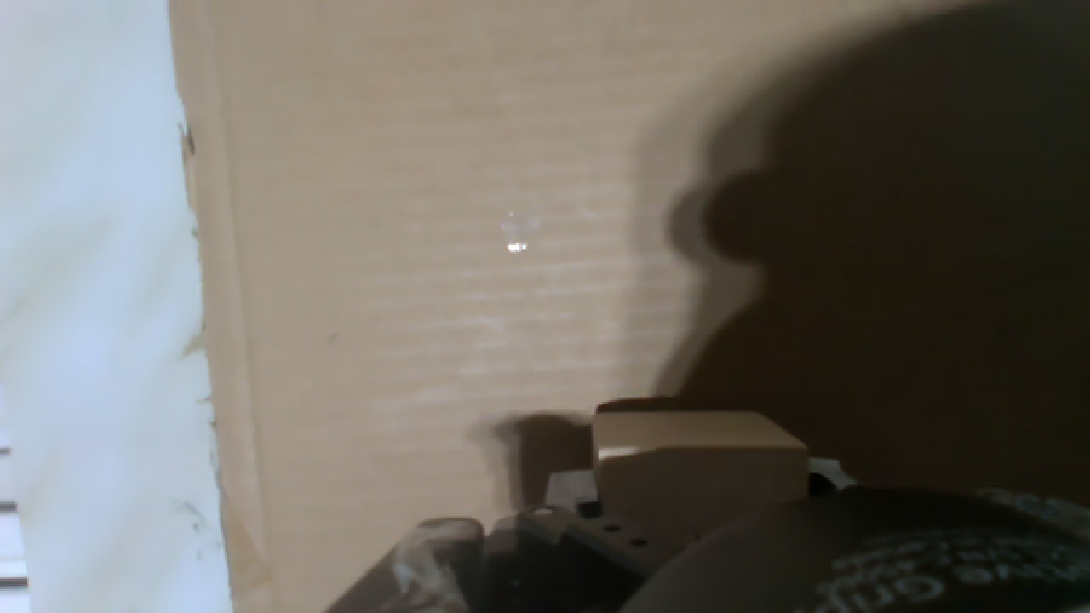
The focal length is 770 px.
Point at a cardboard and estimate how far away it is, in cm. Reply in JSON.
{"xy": [694, 469], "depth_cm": 16.5}
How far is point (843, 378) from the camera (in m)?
0.243
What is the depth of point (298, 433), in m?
0.251
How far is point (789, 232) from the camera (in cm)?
24.1
